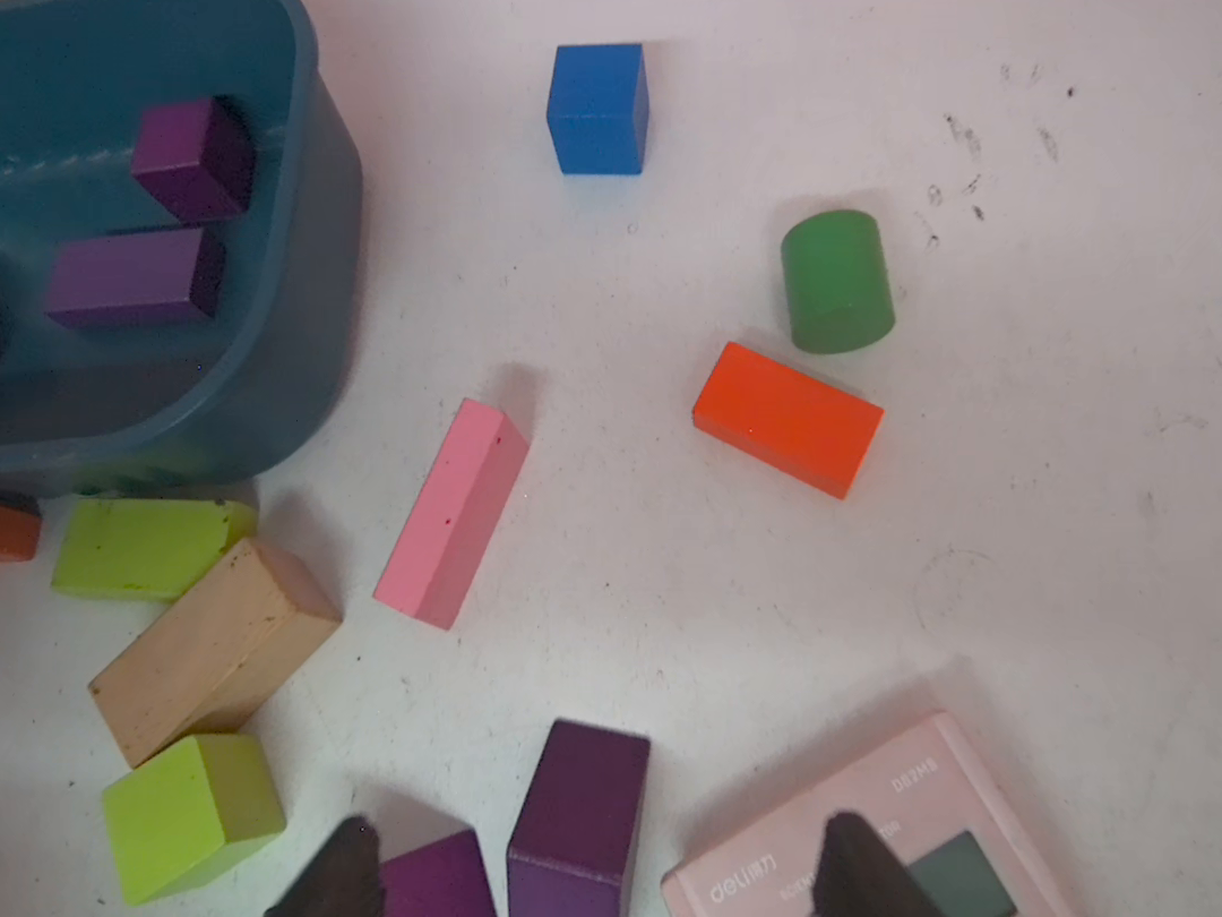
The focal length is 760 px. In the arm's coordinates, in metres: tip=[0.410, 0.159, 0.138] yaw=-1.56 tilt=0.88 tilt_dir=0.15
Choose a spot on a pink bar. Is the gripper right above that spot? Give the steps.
Pink bar: pixel (454, 514)
Going straight down, the gripper lands at: (672, 815)
Error right in the image ≈ -0.059 m
Error up in the image ≈ 0.073 m
Image right, in the arm's axes = (cos(yaw), sin(yaw)) = (cos(-1.56), sin(-1.56)) = (0.011, -1.000)
Image up, in the arm's axes = (-sin(yaw), cos(yaw)) = (1.000, 0.011)
Move = error right · image right + error up · image up = -0.059 · (0.011, -1.000) + 0.073 · (1.000, 0.011) = (0.072, 0.060) m
Goal = tip + move = (0.410, 0.159) + (0.072, 0.060) = (0.482, 0.219) m
Length of the move = √(0.072² + 0.060²) = 0.094 m
Lined up (within 0.02 m)? 0.094 ≥ 0.02, so no
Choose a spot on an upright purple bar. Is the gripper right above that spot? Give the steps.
Upright purple bar: pixel (578, 854)
Going straight down, the gripper lands at: (672, 815)
Error right in the image ≈ -0.021 m
Error up in the image ≈ -0.008 m
Image right, in the arm's axes = (cos(yaw), sin(yaw)) = (cos(-1.56), sin(-1.56)) = (0.011, -1.000)
Image up, in the arm's axes = (-sin(yaw), cos(yaw)) = (1.000, 0.011)
Move = error right · image right + error up · image up = -0.021 · (0.011, -1.000) + (-0.008) · (1.000, 0.011) = (-0.008, 0.021) m
Goal = tip + move = (0.410, 0.159) + (-0.008, 0.021) = (0.402, 0.180) m
Length of the move = √((-0.008)² + 0.021²) = 0.022 m
Lined up (within 0.02 m)? 0.022 ≥ 0.02, so no
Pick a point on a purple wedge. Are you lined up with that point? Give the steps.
Purple wedge: pixel (431, 907)
Going straight down, the gripper lands at: (672, 815)
Error right in the image ≈ -0.063 m
Error up in the image ≈ -0.021 m
Image right, in the arm's axes = (cos(yaw), sin(yaw)) = (cos(-1.56), sin(-1.56)) = (0.011, -1.000)
Image up, in the arm's axes = (-sin(yaw), cos(yaw)) = (1.000, 0.011)
Move = error right · image right + error up · image up = -0.063 · (0.011, -1.000) + (-0.021) · (1.000, 0.011) = (-0.022, 0.063) m
Goal = tip + move = (0.410, 0.159) + (-0.022, 0.063) = (0.388, 0.222) m
Length of the move = √((-0.022)² + 0.063²) = 0.067 m
Lined up (within 0.02 m)? 0.067 ≥ 0.02, so no
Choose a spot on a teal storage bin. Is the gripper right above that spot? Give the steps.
Teal storage bin: pixel (321, 254)
Going straight down, the gripper lands at: (672, 815)
Error right in the image ≈ -0.105 m
Error up in the image ≈ 0.151 m
Image right, in the arm's axes = (cos(yaw), sin(yaw)) = (cos(-1.56), sin(-1.56)) = (0.011, -1.000)
Image up, in the arm's axes = (-sin(yaw), cos(yaw)) = (1.000, 0.011)
Move = error right · image right + error up · image up = -0.105 · (0.011, -1.000) + 0.151 · (1.000, 0.011) = (0.150, 0.107) m
Goal = tip + move = (0.410, 0.159) + (0.150, 0.107) = (0.560, 0.266) m
Length of the move = √(0.150² + 0.107²) = 0.184 m
Lined up (within 0.02 m)? 0.184 ≥ 0.02, so no
